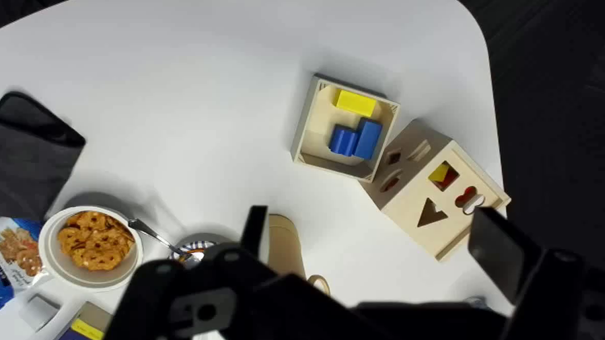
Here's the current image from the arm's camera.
The spot at (191, 60) from the pretzel bowl at pixel (88, 279), distance, in millimetres? No need to be exact. Say it as you would aloud.
three hundred eighty-eight millimetres
When you look at this photo, can you tell me which of the two, the spot at (170, 266) or the pretzel bowl at pixel (88, 279), is positioned farther away from the camera that took it?
the pretzel bowl at pixel (88, 279)
How far away from the viewer does the spot at (420, 212) sit, in millimetres? No need to be exact. Say it as you would aloud.
five hundred sixty-eight millimetres
Is the spot at (191, 60) farther from the camera than the spot at (548, 83), or is it the other way around?
the spot at (548, 83)
Say how far the spot at (388, 37) is from the spot at (170, 266). [millimetres] No need to be exact. Say it as you would aloud.
five hundred seventy-four millimetres
What's the camera depth reading for the spot at (388, 37), in millimetres? No need to be exact. Say it as you would aloud.
five hundred ninety-nine millimetres
